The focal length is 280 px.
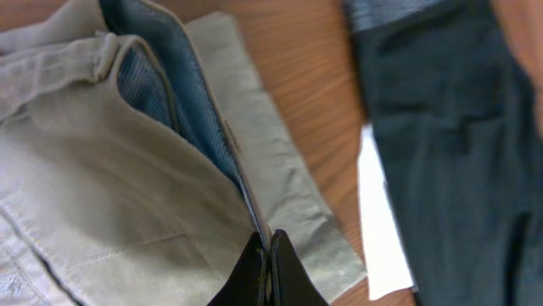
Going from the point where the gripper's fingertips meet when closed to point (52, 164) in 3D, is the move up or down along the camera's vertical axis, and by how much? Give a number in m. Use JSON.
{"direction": "up", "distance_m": 0.026}

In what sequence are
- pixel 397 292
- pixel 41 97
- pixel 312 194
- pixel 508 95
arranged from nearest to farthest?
pixel 41 97 → pixel 312 194 → pixel 397 292 → pixel 508 95

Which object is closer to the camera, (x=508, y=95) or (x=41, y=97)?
(x=41, y=97)

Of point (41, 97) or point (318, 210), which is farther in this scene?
point (318, 210)

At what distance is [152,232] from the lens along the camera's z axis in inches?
7.89

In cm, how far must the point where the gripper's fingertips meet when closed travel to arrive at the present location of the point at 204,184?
12.7

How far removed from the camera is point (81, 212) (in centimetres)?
18.8

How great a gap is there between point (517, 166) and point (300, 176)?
0.820ft

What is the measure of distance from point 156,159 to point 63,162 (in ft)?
0.199

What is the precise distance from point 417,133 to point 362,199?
8.7cm

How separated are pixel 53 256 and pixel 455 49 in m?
0.408

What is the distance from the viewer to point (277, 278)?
0.064 metres

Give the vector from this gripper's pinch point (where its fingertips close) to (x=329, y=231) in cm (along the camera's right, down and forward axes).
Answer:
(5.8, 4.1, 16.7)

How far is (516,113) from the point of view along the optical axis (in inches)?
12.21

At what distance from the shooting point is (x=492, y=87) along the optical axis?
0.308 meters

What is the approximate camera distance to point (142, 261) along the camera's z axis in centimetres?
19.7

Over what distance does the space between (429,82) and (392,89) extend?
1.90 inches

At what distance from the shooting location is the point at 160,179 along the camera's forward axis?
0.673ft

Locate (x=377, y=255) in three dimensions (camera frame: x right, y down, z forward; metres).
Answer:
(0.111, 0.105, 0.278)

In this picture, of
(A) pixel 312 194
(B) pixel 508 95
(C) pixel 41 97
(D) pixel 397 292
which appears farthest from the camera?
(B) pixel 508 95

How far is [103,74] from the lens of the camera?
196 millimetres

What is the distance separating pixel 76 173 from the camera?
0.190 meters

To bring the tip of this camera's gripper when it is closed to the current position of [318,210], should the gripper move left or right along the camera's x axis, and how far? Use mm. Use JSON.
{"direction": "right", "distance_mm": 47}

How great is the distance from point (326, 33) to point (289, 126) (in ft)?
0.329

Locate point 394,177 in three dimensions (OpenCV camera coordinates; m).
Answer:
(0.126, 0.026, 0.277)

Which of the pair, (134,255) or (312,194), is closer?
(134,255)

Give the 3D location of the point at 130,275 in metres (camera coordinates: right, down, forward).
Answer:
(-0.099, 0.088, 0.195)
